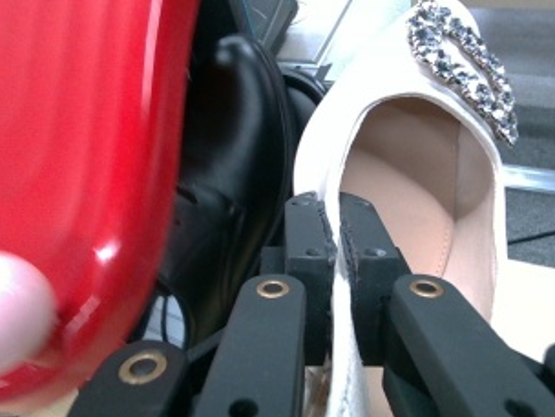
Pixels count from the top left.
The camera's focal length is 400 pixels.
[request] What's the z-distance of the spot at (366, 10) from the camera?
[reply] About 1911 millimetres.
[request] Tell me the distance from the viewpoint to the spot at (320, 357).
[reply] About 83 millimetres.
[request] Looking at this photo, what's the depth of the rhinestone buckle at (464, 63)?
[reply] About 126 millimetres.
[request] Is the spot at (521, 284) more in the foreground than the white shoe at (417, 169)?
[reply] No.
[request] Measure the straight-line distance from the white shoe at (417, 169) to the spot at (196, 191).
[reply] About 146 millimetres.
[request] Could you estimate how much farther the spot at (196, 191) is from the camera than the spot at (125, 92)?
[reply] About 126 millimetres.
